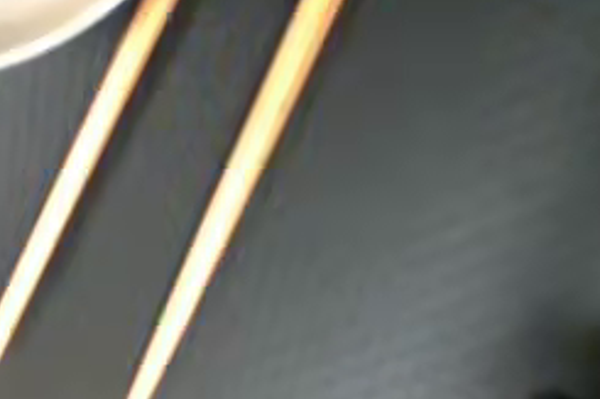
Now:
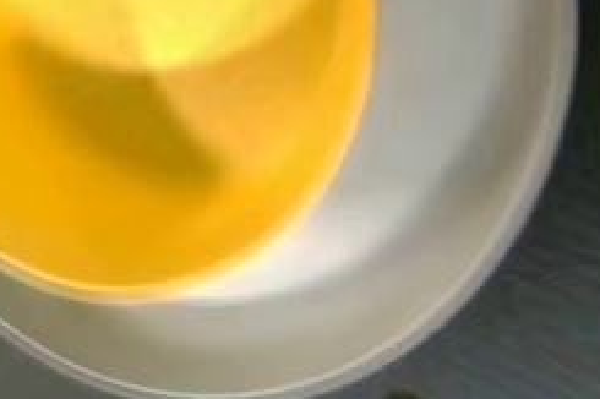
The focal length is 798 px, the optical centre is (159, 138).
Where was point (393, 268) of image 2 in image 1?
out of view
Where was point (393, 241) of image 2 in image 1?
out of view
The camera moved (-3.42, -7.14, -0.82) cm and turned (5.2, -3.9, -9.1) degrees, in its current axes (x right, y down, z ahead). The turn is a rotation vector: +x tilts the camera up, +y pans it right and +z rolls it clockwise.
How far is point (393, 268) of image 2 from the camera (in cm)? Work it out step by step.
Match in image 1: out of view, so can't triangulate
Depth: about 19.2 cm
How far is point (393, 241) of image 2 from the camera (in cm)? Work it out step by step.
Match in image 1: out of view, so can't triangulate
Depth: about 19.3 cm
